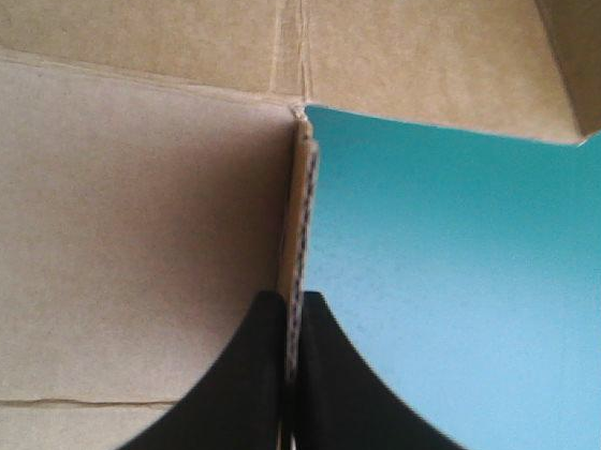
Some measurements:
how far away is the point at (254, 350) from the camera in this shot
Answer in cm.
9.2 cm
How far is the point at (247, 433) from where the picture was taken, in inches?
2.7 in
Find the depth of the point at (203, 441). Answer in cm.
6.6 cm
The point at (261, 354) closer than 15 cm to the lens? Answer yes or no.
Yes
